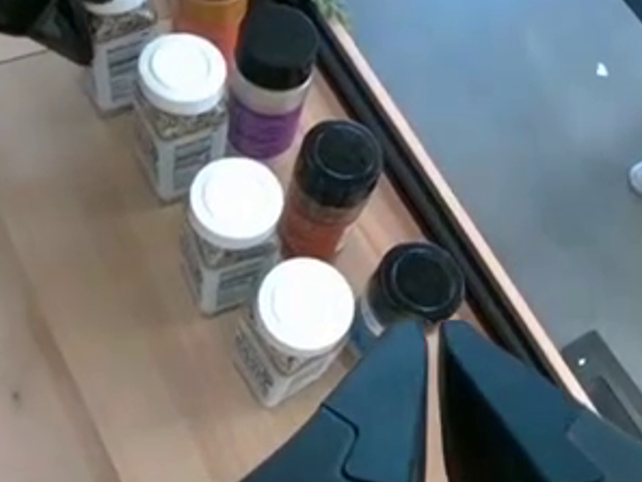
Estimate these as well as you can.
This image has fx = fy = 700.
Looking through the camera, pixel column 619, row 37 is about 183.5 cm away.
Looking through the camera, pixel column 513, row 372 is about 8.3 cm away.
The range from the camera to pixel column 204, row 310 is 41.6 cm.
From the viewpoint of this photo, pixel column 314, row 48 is 38.5 cm away.
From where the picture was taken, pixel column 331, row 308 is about 32.4 cm away.
